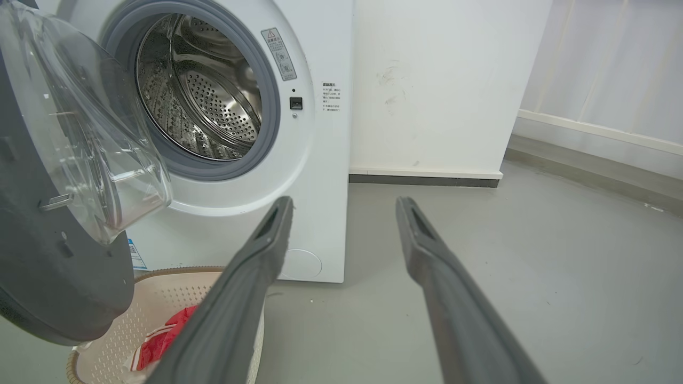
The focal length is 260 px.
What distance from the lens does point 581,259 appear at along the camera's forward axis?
0.809 m

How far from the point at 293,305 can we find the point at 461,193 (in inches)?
33.52

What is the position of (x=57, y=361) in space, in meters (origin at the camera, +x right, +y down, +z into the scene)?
(-0.603, 0.371, 0.524)

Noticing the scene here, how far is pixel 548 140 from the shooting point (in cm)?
149.8

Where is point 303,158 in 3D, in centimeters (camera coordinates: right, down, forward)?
(-6.9, -6.0, 51.8)

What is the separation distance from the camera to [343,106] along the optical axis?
0.452 meters

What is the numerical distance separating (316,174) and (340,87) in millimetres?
171

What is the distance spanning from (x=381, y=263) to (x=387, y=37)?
766 millimetres

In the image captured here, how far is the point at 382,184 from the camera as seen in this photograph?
1205mm

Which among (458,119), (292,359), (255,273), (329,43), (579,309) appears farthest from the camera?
(458,119)

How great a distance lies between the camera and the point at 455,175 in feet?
3.788

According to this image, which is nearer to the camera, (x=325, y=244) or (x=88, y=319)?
(x=88, y=319)

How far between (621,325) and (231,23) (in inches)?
42.63

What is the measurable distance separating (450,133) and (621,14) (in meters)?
1.032

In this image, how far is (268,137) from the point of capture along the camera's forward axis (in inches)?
20.11

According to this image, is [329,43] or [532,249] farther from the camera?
[532,249]

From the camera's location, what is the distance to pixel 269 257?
0.087m

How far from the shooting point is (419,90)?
0.997 meters

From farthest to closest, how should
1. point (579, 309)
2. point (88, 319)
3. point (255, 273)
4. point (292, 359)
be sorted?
point (579, 309) > point (292, 359) > point (88, 319) > point (255, 273)

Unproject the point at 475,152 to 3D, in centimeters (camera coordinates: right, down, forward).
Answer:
(57.3, -15.7, 110.5)

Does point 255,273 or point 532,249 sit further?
point 532,249

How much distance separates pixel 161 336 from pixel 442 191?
3.499 feet

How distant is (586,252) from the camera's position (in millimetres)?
838
